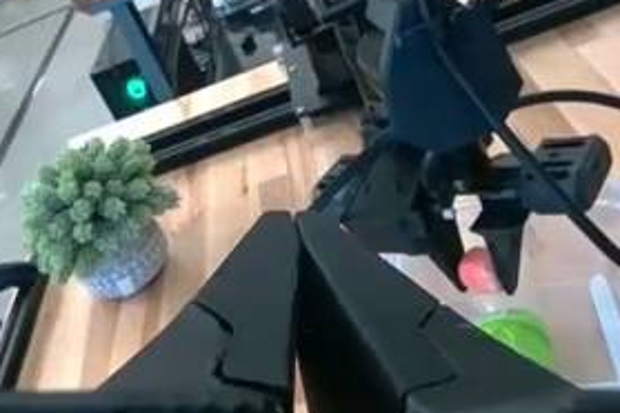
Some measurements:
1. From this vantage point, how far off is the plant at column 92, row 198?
about 0.613 meters
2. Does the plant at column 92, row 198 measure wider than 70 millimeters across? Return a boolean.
true
